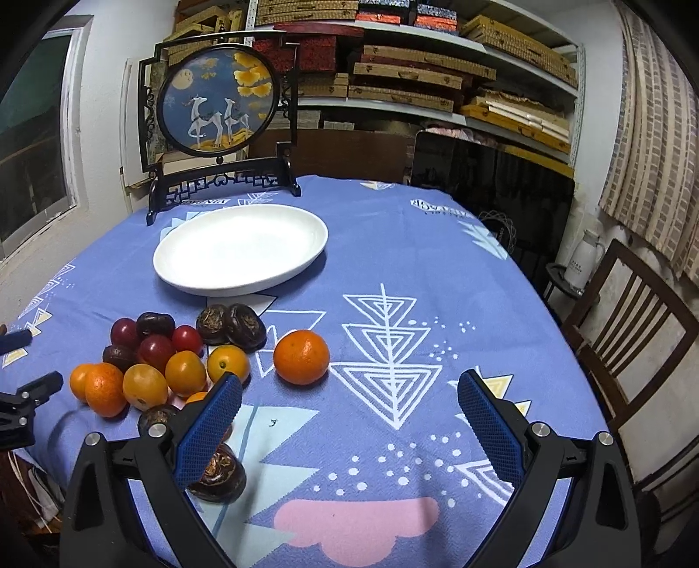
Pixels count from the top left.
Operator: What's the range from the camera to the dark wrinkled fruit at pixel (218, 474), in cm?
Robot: 11.8 cm.
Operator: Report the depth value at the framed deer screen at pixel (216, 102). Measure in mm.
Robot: It's 450 mm away.
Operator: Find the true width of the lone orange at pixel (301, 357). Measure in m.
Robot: Probably around 0.045 m.
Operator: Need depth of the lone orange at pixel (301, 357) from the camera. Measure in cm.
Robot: Roughly 19.5 cm.
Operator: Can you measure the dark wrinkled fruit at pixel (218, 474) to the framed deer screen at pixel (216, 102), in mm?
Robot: It's about 698 mm.
